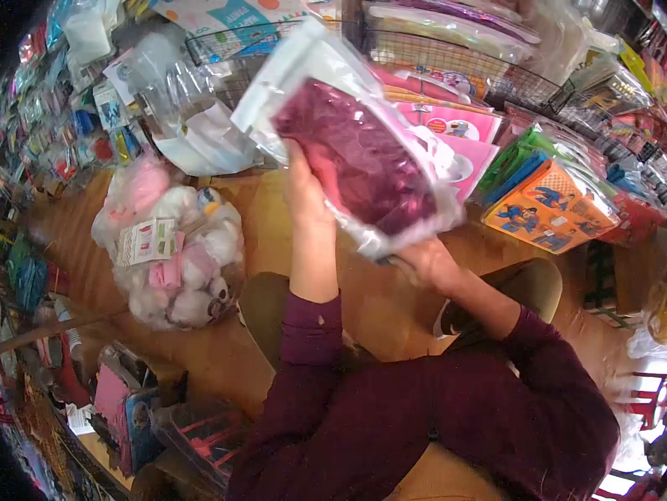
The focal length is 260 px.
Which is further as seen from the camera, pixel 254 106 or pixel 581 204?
pixel 581 204

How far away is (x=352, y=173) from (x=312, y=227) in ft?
0.246

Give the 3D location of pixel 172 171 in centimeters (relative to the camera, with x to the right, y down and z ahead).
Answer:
(-64.2, -31.1, 83.3)

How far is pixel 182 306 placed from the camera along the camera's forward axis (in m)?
0.656

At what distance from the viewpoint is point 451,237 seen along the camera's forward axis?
2.694ft

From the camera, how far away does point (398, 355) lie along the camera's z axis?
785mm

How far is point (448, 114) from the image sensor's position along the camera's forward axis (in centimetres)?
37.2

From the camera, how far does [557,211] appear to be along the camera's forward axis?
41.6cm

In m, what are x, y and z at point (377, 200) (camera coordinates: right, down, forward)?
(0.048, -0.055, 0.273)

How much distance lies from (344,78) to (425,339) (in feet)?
2.524

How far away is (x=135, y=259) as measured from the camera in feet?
1.893

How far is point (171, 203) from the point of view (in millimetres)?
755

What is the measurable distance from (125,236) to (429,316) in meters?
0.986

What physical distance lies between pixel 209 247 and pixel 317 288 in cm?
55.6

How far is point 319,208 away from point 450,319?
0.577 metres

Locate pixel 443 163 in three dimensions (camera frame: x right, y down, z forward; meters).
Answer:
(0.115, -0.094, 0.244)

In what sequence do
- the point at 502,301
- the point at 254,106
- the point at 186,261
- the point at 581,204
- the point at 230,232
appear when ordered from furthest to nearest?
the point at 230,232 > the point at 186,261 > the point at 581,204 > the point at 502,301 > the point at 254,106

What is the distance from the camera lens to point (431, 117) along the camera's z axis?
38.3 centimetres

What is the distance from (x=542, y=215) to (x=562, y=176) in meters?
0.147

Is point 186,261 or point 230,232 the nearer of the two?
point 186,261

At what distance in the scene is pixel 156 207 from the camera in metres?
0.742

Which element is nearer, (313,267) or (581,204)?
(313,267)

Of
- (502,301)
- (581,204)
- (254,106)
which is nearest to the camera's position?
(254,106)
